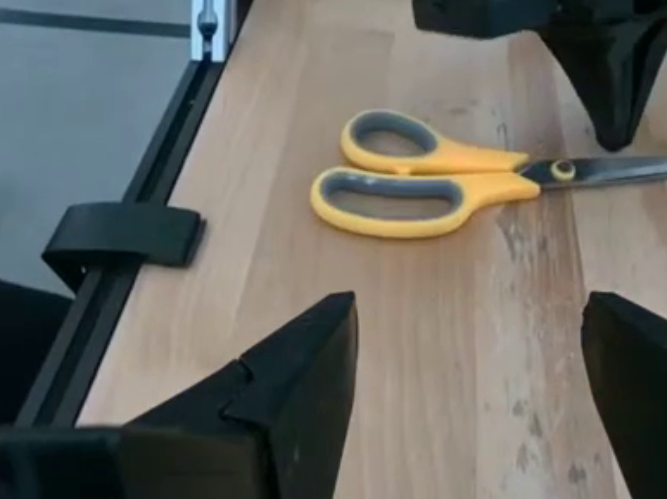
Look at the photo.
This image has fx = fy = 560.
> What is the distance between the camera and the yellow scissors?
~0.251 m.
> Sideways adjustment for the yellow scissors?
0.016 m right.
